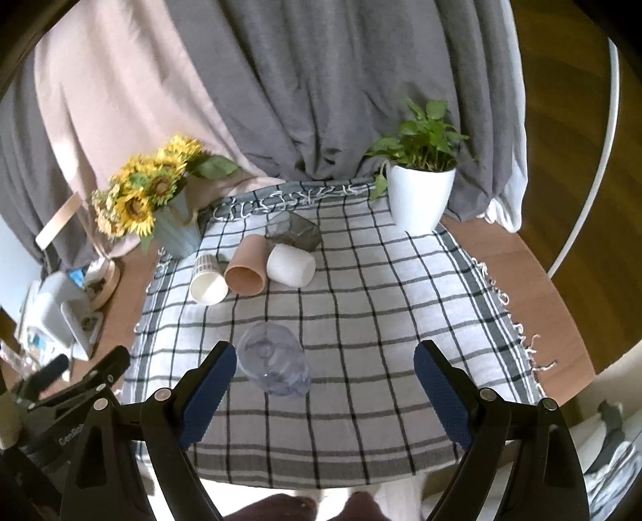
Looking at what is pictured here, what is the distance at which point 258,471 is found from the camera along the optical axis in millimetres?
242

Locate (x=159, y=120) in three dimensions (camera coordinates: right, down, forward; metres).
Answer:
(-0.391, -0.367, 0.402)

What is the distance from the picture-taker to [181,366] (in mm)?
356

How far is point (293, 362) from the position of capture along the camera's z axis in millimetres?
232

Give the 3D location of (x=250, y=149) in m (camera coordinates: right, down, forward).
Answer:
(-0.193, -0.331, 0.572)

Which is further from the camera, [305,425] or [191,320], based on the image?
[191,320]

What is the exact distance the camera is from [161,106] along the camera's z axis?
36.9 cm

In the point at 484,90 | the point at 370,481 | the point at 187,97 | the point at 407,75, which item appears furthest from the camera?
the point at 187,97

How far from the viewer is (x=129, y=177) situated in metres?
0.34

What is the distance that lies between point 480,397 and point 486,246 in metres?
0.51

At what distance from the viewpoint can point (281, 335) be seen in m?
0.24

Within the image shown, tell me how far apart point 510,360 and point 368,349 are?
23.5 cm

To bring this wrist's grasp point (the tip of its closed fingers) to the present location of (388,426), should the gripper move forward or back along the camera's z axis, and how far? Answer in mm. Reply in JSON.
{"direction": "forward", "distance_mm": 140}

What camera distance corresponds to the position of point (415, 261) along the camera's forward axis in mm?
449

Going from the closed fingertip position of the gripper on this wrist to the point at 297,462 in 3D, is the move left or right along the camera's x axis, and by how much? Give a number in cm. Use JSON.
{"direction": "left", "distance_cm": 3.6}

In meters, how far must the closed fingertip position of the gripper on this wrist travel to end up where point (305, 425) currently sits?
0.23

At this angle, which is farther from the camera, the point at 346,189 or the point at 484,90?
the point at 346,189

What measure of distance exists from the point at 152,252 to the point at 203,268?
0.34m

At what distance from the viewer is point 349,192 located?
23.78 inches

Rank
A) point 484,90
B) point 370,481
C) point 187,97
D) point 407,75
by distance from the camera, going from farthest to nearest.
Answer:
1. point 187,97
2. point 407,75
3. point 484,90
4. point 370,481

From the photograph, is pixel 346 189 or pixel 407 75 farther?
pixel 346 189

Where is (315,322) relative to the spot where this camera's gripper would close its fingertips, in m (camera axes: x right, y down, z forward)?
(-0.015, 0.039, 0.262)

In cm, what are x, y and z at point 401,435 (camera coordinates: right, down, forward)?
(10.0, 20.6, 25.8)

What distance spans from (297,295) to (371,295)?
0.13m

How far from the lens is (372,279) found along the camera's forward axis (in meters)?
0.43

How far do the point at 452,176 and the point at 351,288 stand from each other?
283 millimetres

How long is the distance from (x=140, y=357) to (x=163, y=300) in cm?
14.0
